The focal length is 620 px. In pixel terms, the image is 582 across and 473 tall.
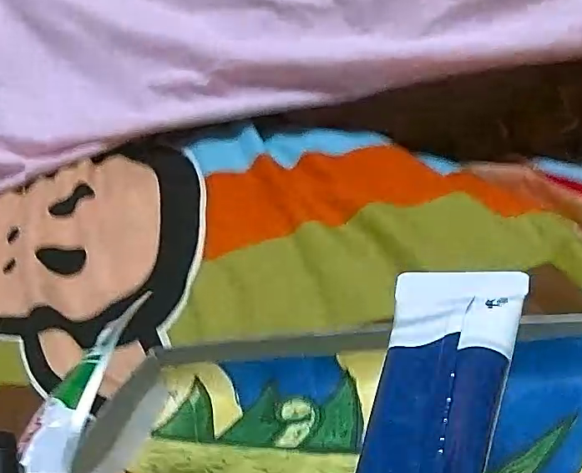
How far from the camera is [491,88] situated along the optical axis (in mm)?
635

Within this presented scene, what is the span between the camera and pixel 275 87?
1.693 feet

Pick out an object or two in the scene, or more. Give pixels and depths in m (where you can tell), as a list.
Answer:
- clear bin [562, 328]
- blue stick packet [428, 461]: 0.133 m

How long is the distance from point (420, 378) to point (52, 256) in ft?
1.248

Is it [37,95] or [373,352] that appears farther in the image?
[37,95]

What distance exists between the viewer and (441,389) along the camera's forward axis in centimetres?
15.0

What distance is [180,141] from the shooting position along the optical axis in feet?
1.788

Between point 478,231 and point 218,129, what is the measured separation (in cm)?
26.3

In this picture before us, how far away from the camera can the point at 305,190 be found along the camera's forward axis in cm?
44.4

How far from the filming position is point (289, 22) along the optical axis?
50.9 centimetres

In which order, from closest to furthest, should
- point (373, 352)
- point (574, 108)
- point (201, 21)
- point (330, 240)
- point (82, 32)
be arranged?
point (373, 352), point (330, 240), point (201, 21), point (82, 32), point (574, 108)

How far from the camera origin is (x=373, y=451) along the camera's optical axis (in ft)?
0.458

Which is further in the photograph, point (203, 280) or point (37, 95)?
point (37, 95)

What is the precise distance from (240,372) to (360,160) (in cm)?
18.3

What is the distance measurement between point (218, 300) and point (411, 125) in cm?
26.0

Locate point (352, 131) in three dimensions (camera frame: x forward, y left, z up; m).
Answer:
(0.520, -0.049, 0.089)

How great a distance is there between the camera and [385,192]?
0.420 meters

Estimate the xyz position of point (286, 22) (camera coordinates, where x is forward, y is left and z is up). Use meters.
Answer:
(0.510, 0.009, 0.182)
